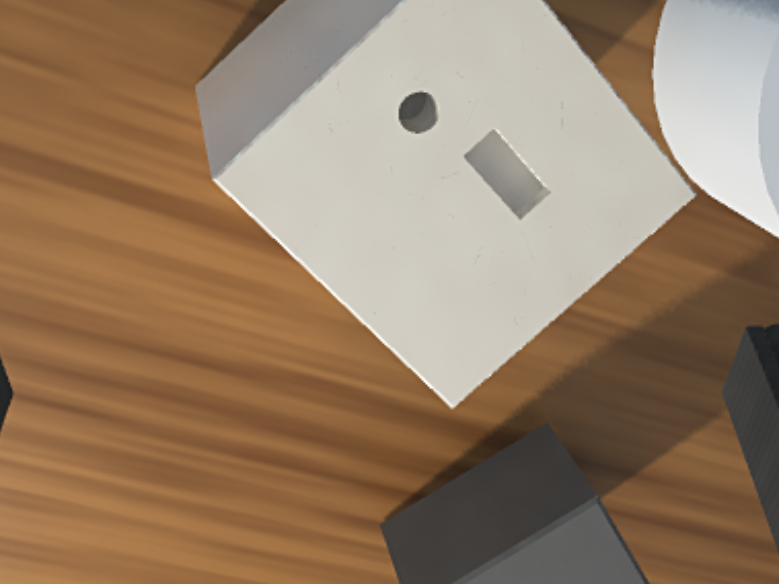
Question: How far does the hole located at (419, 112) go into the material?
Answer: 1 centimeter.

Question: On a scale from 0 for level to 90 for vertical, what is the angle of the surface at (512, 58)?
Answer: 0°.

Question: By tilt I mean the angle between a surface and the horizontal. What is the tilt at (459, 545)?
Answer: 90°.

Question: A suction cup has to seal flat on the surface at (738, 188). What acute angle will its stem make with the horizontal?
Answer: 1°.

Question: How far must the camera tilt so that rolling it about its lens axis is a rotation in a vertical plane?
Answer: 62°.

